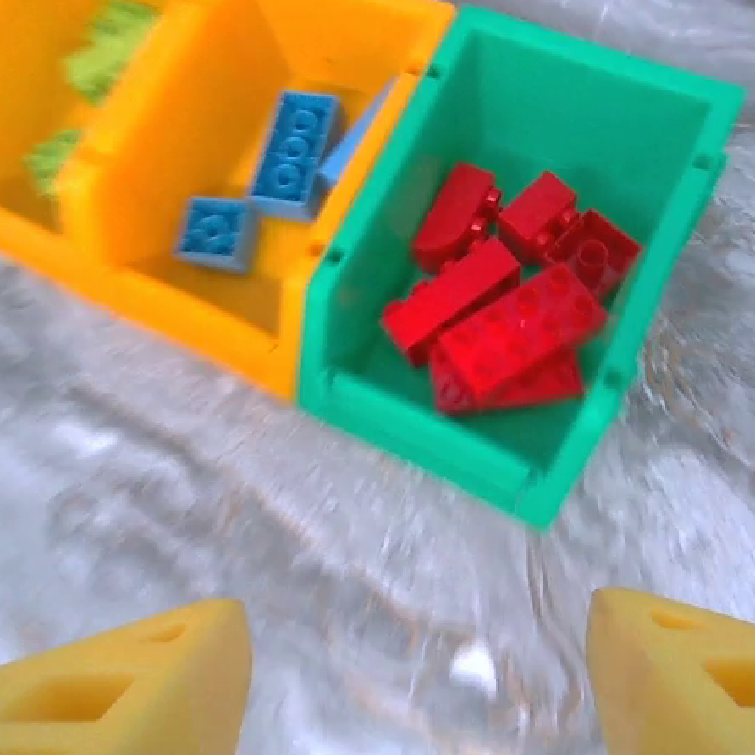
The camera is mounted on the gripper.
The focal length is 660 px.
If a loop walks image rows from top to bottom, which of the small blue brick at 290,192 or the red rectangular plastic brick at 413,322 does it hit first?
the small blue brick
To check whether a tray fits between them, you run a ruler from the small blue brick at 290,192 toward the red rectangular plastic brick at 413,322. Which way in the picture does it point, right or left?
right
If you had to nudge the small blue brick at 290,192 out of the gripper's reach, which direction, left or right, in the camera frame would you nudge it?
left
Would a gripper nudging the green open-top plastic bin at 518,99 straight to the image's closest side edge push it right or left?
right
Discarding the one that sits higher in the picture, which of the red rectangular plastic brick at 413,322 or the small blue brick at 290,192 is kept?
the red rectangular plastic brick
